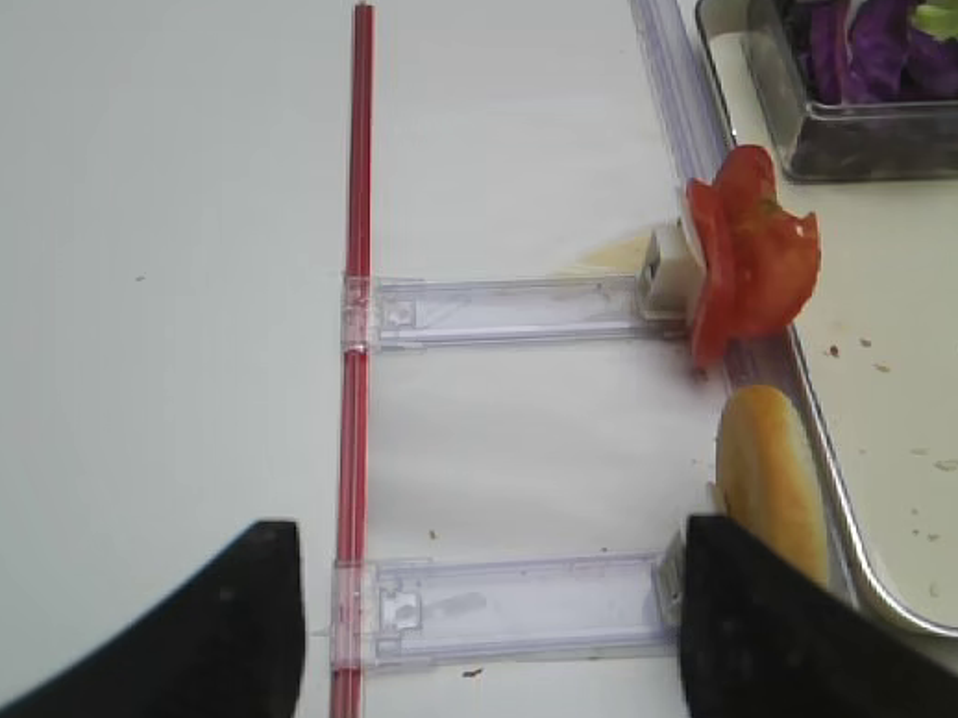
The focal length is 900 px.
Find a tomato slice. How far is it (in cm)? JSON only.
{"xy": [718, 295], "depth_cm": 35.0}
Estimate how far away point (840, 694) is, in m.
0.07
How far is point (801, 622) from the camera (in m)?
0.09
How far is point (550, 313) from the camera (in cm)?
41.0
